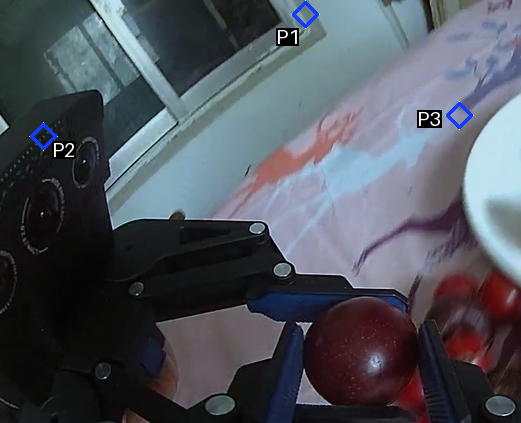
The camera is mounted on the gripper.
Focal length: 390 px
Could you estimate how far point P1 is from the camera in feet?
4.4 ft

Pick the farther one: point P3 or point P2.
Point P3

